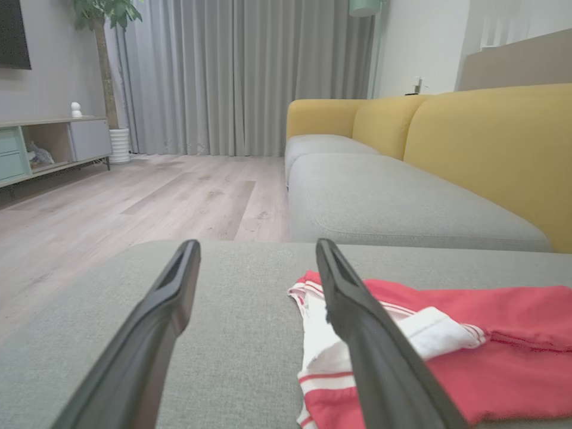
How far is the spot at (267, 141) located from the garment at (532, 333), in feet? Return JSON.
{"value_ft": 11.9}
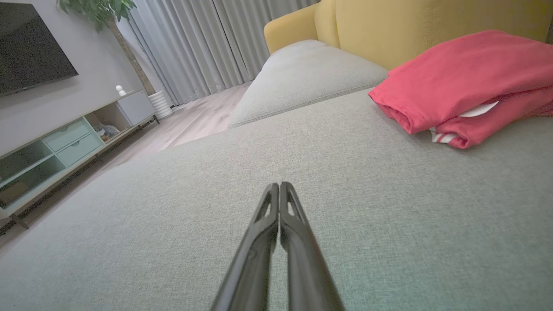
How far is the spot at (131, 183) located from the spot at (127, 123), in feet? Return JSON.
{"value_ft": 8.6}
